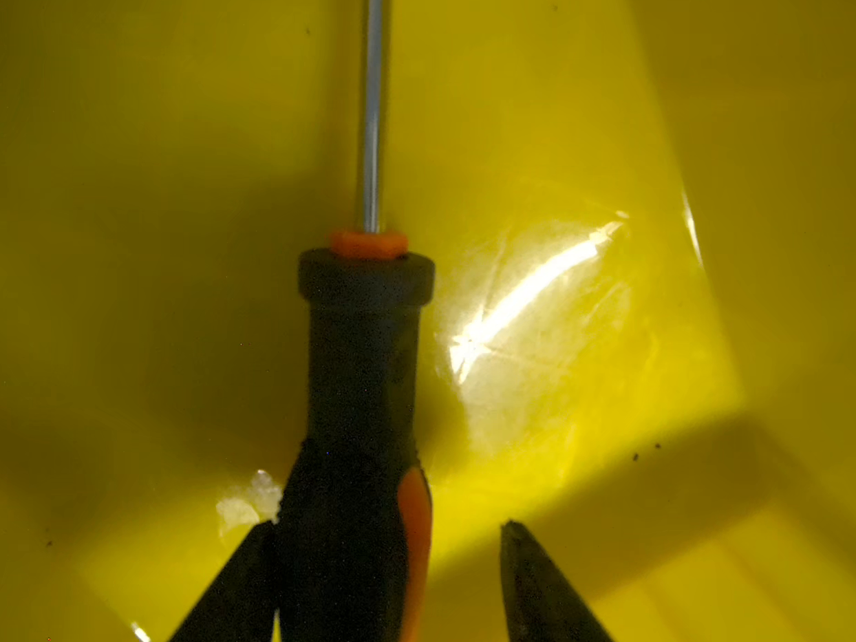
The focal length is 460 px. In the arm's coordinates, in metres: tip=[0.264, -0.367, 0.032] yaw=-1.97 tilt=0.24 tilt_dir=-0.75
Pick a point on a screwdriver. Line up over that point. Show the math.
Screwdriver: at (355, 508)
Where the gripper would land: (392, 565)
Offset right in the picture ~ -0.008 m
Offset up in the picture ~ 0.021 m
Picture right, in the arm's axes = (cos(yaw), sin(yaw)) = (cos(-1.97), sin(-1.97)) = (-0.389, -0.921)
Picture up, in the arm's axes = (-sin(yaw), cos(yaw)) = (0.921, -0.389)
Move = offset right * picture right + offset up * picture up = -0.008 * (-0.389, -0.921) + 0.021 * (0.921, -0.389) = (0.022, -0.001) m
New position = tip + move = (0.264, -0.367) + (0.022, -0.001) = (0.286, -0.368) m
Length of the move = sqrt(0.022**2 + (-0.001)**2) = 0.022 m
Lined up already (within 0.02 m)? 0.022 >= 0.02, so no
